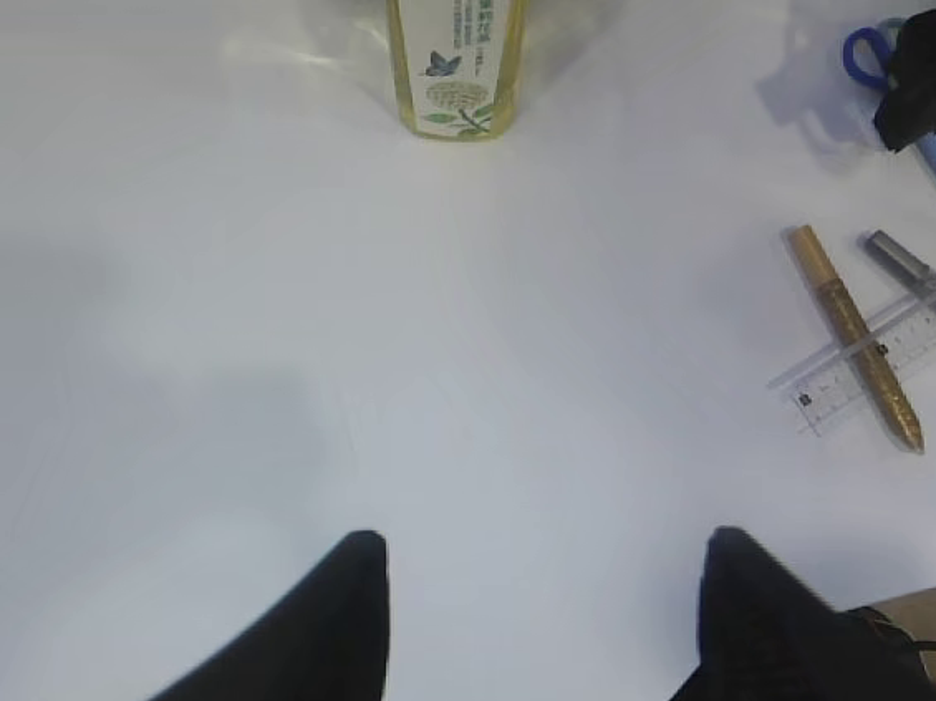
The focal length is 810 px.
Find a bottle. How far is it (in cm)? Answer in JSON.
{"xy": [454, 48], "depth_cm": 34.3}
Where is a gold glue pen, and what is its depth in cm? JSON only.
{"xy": [849, 323], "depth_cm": 42.0}
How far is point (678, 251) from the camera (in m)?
0.428
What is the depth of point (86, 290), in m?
0.393
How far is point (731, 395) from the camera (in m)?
0.415
